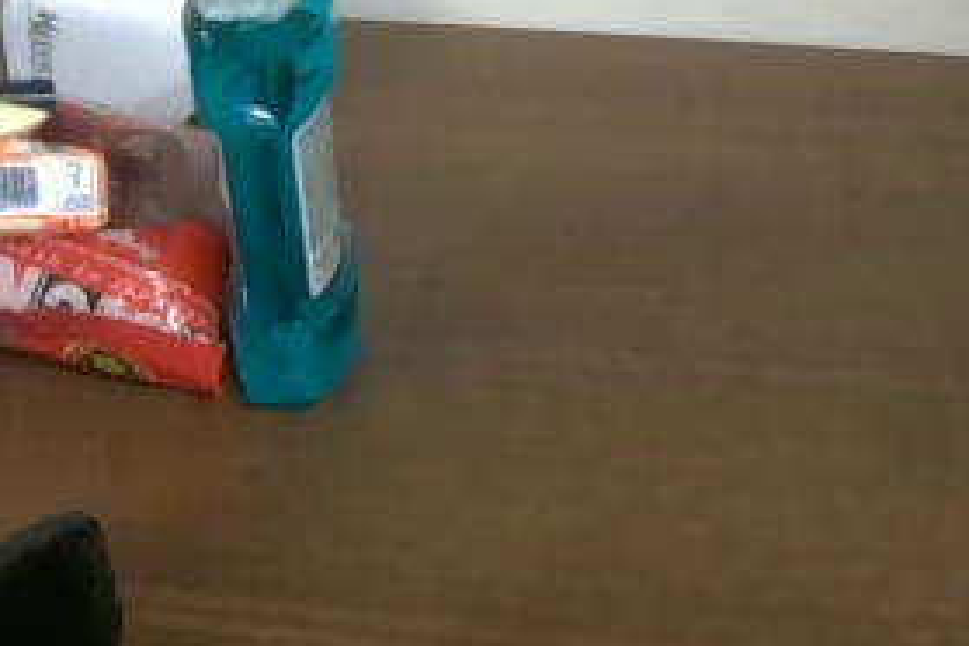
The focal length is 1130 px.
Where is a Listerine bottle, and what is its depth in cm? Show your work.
Location: (262, 5)
Edges: (199, 112), (327, 100)
Size in pixels = √((327 − 199)² + (112 − 100)²) = 129 px
True size ≈ 3.4 cm
Distance from the camera = focal length × true size / size in pixels = 1130 × 3.4 / 129 = 29.8 cm
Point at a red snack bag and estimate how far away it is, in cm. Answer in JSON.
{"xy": [98, 300], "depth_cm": 34.7}
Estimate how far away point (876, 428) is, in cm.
36.3
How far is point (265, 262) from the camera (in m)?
0.331
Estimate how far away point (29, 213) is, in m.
0.345
